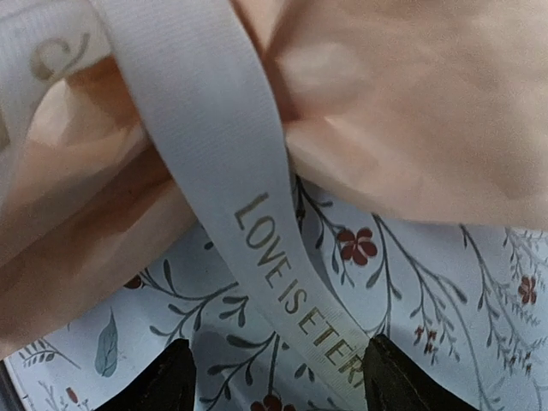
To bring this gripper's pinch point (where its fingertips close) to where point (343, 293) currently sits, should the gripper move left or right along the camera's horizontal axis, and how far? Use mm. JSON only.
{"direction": "right", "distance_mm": 24}

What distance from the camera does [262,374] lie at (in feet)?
0.311

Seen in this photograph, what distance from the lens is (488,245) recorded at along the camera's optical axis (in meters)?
0.101

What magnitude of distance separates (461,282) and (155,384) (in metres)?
0.114

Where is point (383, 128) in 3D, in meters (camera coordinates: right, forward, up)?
(0.024, 0.061, 0.017)

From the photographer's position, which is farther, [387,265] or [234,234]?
[387,265]

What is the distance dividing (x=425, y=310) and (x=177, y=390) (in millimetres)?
94

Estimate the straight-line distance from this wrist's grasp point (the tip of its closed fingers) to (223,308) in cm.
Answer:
2.6

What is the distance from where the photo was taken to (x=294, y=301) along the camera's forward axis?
0.091 m

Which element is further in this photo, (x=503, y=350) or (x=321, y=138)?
(x=503, y=350)

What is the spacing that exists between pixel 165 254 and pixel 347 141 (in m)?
0.082

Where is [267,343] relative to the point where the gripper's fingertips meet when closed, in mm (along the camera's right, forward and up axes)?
(-4, 5, 1)

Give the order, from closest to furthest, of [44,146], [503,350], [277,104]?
[44,146] → [277,104] → [503,350]

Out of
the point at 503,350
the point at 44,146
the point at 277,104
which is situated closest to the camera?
the point at 44,146

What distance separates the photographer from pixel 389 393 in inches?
2.87

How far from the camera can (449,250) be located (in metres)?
0.102

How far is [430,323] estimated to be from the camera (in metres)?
0.095

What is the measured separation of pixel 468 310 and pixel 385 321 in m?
0.037

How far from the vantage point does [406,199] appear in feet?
0.214

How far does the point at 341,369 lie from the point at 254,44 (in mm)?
105

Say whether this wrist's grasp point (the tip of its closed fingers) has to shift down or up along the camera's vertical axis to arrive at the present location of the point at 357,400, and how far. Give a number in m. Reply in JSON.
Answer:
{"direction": "down", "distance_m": 0.022}

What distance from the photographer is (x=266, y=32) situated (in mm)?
50

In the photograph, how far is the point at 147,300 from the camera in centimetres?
10.5

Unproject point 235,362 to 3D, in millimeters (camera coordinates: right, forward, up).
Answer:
(-15, 97, -59)

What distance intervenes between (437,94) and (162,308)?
0.370 feet

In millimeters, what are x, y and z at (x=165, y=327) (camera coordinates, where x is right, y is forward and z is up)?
(-43, 101, -48)

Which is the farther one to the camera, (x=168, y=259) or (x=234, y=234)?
(x=168, y=259)
